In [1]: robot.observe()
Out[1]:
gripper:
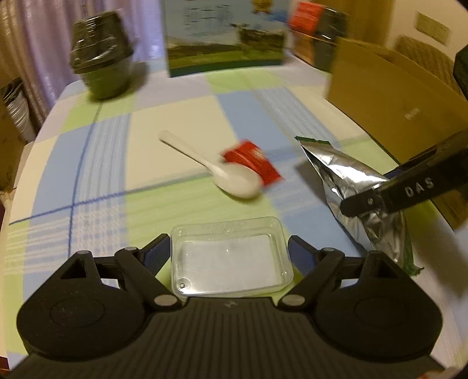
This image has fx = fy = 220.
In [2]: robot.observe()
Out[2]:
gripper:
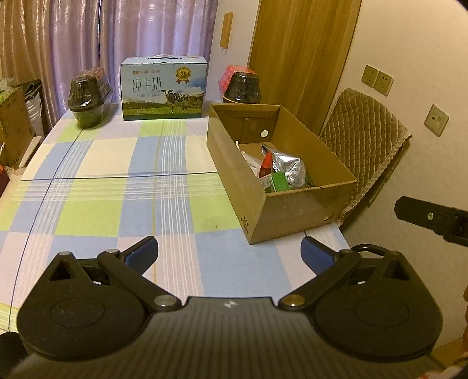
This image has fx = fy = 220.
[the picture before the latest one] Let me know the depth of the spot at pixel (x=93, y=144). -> The distance from the camera to the spot at pixel (x=93, y=144) is 27.3 centimetres.
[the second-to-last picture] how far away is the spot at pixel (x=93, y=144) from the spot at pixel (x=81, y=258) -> The straight-line distance between the spot at pixel (x=81, y=258) and the spot at pixel (x=93, y=144) is 25.6 centimetres.
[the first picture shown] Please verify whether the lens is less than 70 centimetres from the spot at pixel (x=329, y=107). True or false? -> True.
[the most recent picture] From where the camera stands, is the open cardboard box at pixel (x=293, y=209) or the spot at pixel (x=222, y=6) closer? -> In the comparison between the open cardboard box at pixel (x=293, y=209) and the spot at pixel (x=222, y=6), the closer to the camera is the open cardboard box at pixel (x=293, y=209).
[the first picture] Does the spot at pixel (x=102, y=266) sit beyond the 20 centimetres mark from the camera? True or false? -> False.
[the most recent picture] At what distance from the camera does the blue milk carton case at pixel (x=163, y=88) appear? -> The distance between the lens and the blue milk carton case at pixel (x=163, y=88) is 62.1 centimetres.
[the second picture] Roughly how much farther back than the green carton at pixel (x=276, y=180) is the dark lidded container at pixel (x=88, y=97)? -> The extra depth of the dark lidded container at pixel (x=88, y=97) over the green carton at pixel (x=276, y=180) is 17.0 centimetres.
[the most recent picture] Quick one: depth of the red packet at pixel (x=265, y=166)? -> From where the picture was taken, the red packet at pixel (x=265, y=166) is about 45.4 centimetres away.
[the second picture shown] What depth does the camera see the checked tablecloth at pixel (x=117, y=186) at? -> Measured from the camera, the checked tablecloth at pixel (x=117, y=186) is 45.1 centimetres away.
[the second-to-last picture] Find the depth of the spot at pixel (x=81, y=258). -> The z-distance from the camera to the spot at pixel (x=81, y=258) is 7.7 centimetres.
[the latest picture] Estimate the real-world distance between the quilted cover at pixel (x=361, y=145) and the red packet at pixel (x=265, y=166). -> The vector from the quilted cover at pixel (x=361, y=145) to the red packet at pixel (x=265, y=166) has a length of 60.2 centimetres.
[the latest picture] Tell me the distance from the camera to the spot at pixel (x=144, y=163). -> The photo places the spot at pixel (x=144, y=163) at a depth of 52.1 centimetres.
